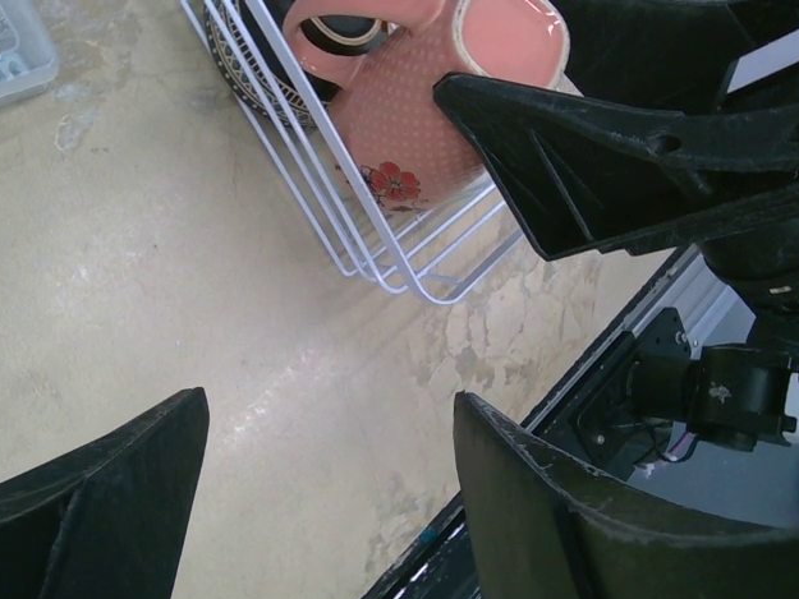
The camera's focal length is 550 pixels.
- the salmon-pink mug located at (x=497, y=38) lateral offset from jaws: 2.3 in right
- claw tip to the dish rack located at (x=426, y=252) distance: 11.9 in
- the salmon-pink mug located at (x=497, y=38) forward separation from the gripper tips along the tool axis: 5.0 in
